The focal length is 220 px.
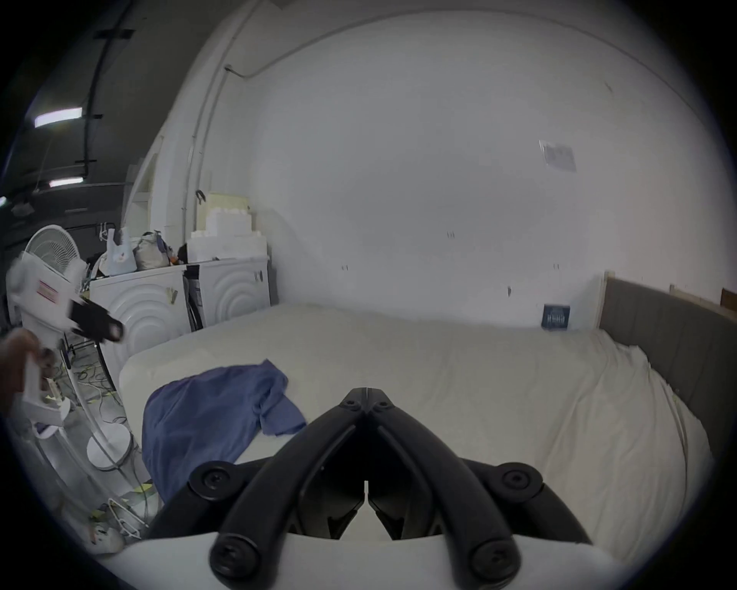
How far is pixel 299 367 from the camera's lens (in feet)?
2.06

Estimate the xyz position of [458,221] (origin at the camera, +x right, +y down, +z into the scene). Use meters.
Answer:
(0.472, -0.389, 1.050)

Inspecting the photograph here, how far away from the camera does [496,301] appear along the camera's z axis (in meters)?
1.04

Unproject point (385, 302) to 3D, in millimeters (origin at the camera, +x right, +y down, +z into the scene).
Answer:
(97, 42, 1290)

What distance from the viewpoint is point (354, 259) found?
52.09 inches

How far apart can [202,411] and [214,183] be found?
218.1cm

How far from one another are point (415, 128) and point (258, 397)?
146.1 centimetres

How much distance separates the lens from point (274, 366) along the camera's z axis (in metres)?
0.61

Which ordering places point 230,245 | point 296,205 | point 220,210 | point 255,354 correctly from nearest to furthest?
point 255,354
point 220,210
point 230,245
point 296,205

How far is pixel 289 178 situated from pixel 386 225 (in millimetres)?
872

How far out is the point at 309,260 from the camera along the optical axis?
145.8cm

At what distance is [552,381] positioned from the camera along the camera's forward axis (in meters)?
0.45

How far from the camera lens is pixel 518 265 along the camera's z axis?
0.96 metres

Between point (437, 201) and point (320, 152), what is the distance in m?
0.89

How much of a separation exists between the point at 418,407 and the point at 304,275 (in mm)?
1256

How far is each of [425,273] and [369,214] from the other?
47.8cm

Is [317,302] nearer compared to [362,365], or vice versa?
[362,365]

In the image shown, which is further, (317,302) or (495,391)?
(317,302)

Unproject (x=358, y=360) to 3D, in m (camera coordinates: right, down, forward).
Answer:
(-0.033, 0.210, 0.687)

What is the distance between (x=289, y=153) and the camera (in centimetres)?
138.5

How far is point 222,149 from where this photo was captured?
1.58 meters

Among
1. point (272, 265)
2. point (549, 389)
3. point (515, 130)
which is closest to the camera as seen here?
point (549, 389)
